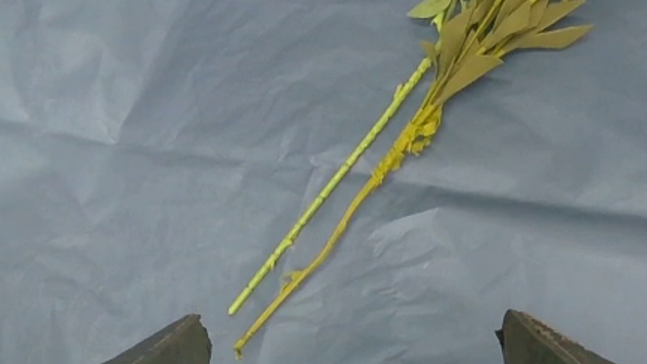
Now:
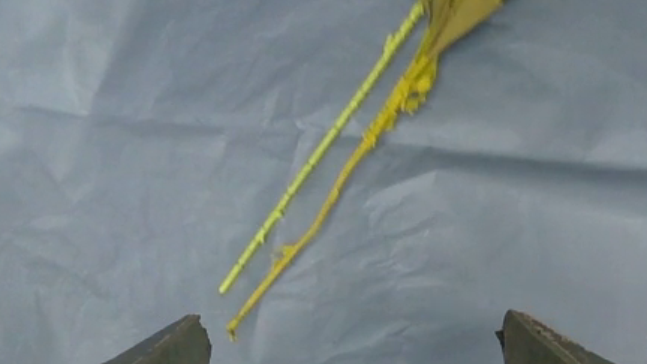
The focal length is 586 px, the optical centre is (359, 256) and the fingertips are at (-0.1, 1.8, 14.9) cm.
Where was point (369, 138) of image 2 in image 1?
[377, 175]
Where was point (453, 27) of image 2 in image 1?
[457, 80]
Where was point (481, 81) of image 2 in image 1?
[481, 129]
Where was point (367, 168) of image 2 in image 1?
[374, 203]
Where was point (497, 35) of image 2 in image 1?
[497, 89]
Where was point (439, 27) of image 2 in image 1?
[445, 79]
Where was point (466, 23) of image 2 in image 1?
[469, 77]
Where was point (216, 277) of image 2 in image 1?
[226, 299]
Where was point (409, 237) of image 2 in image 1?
[410, 268]
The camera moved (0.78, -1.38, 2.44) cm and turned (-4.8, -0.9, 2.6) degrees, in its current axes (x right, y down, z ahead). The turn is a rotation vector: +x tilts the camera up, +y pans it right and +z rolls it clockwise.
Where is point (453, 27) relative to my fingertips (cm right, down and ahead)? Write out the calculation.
In image 1: (457, 80)
Lens distortion: small
With the camera's turn undone = (457, 80) rotated by (4.8, 0.9, -2.6) degrees = (460, 20)
Disparity in x = 460 - 453 = 7 px, too small to triangulate
Depth ≈ 31.5 cm
Right of the camera = (x - centre x) × depth / focal length = (453 - 359) × 31.5 / 586 = 5.1 cm
Down from the camera = (y - centre y) × depth / focal length = (27 - 256) × 31.5 / 586 = -12.3 cm
From the fingertips = (right, down, depth) - fingertips = (5.1, -12.3, 31.5) - (-0.1, 1.8, 14.9) = (5.2, -14.1, 16.6) cm
Between the fingers? no
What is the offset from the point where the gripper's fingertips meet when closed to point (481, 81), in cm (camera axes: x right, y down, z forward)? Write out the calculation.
In image 1: (481, 129)
Lens distortion: small
With the camera's turn undone = (481, 129) rotated by (4.8, 0.9, -2.6) degrees = (486, 70)
Disparity in y = 70 - 81 = -11 px
Pixels from centre = 70 - 256 = -186 px
Depth = (focal length × move down - pixels from centre × move ahead) / disparity = (586 × (-1.38) - (-186) × 2.44) / (-11) = (-808.68 - (-453.84)) / (-11) = -354.84 / (-11) = 32.3 cm
Right of the camera = (x - centre x) × depth / focal length = (481 - 359) × 32.3 / 586 = 6.7 cm
Down from the camera = (y - centre y) × depth / focal length = (81 - 256) × 32.3 / 586 = -9.6 cm
From the fingertips = (right, down, depth) - fingertips = (6.7, -9.6, 32.3) - (-0.1, 1.8, 14.9) = (6.8, -11.4, 17.4) cm
Between the fingers? no
